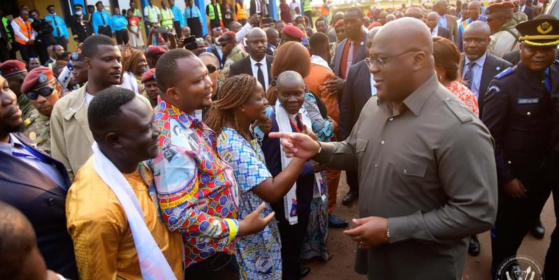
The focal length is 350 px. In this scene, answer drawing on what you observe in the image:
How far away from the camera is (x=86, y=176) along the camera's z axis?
1644 mm

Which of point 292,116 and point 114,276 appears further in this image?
point 292,116

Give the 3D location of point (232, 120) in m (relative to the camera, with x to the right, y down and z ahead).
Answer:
(-0.36, -0.15, 2.66)

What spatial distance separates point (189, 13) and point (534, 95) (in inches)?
594

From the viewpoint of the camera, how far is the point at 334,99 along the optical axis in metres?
4.66

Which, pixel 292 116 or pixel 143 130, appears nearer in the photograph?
pixel 143 130

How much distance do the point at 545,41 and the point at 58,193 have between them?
369 centimetres

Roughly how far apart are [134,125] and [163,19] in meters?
15.3

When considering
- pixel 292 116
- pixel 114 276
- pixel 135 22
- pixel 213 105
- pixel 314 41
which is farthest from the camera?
pixel 135 22

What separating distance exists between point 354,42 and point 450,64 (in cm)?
271

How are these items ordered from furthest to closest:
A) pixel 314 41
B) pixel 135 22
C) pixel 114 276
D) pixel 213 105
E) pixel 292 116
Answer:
pixel 135 22, pixel 314 41, pixel 292 116, pixel 213 105, pixel 114 276

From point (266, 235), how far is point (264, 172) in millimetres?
555

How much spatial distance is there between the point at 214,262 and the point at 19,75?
3.51 m

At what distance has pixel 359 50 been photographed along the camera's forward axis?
5391 mm

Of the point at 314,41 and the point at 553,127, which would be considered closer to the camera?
the point at 553,127

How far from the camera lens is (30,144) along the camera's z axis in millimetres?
1908

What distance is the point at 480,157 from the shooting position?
66.4 inches

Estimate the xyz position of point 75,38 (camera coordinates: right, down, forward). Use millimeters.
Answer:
(-7388, -3650, 12664)

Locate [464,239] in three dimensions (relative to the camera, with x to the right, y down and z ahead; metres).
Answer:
(1.05, 0.56, 1.99)

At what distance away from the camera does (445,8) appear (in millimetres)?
10227

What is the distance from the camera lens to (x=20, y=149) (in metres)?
1.82

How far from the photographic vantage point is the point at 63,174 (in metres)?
1.94

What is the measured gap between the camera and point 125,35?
14.0 m
